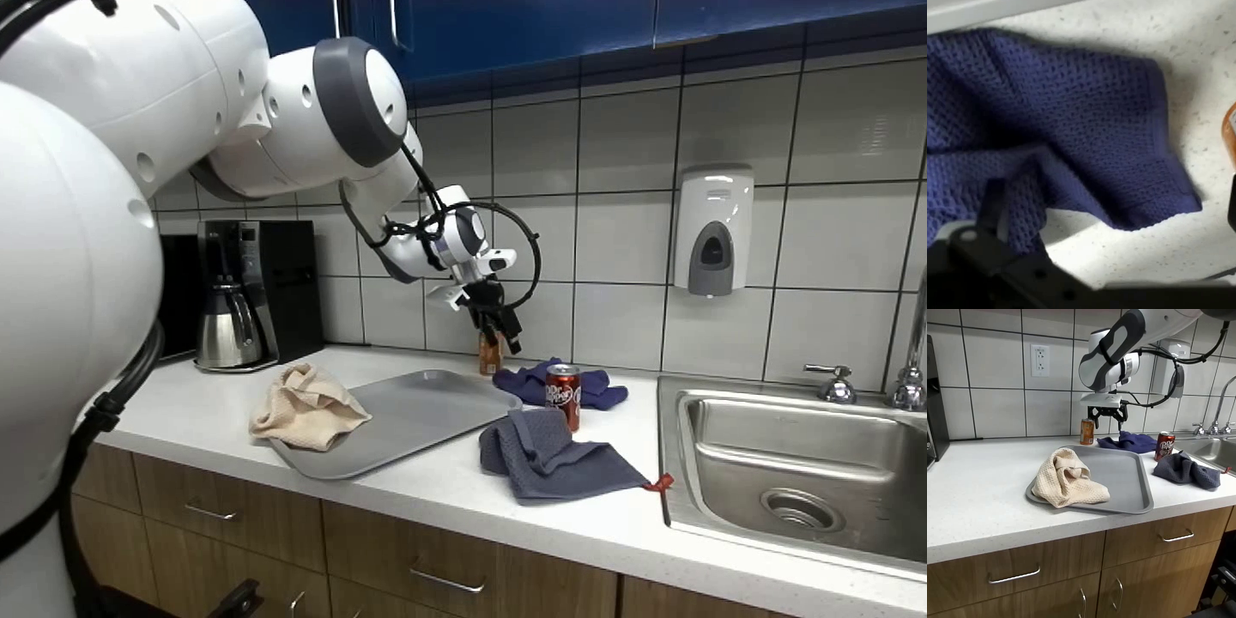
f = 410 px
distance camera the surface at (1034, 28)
20.0 cm.
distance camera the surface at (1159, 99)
20.3 cm.
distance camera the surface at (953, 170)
19.6 cm.
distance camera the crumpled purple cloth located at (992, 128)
22.7 cm.
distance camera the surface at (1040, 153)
23.1 cm.
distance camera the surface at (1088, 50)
20.1 cm.
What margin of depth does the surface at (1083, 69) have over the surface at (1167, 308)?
By about 10.8 cm.
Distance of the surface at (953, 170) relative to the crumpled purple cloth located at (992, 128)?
My estimate is 4.0 cm.
